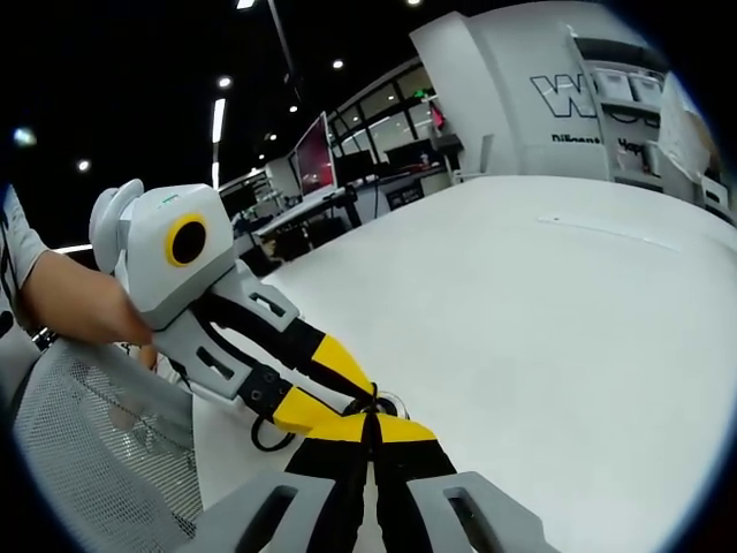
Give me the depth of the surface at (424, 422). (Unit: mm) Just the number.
135
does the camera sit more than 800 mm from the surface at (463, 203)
no
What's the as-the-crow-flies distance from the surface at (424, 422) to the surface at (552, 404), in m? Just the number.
0.083
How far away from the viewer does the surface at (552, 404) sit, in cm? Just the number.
10.7
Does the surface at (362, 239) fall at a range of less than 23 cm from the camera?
no
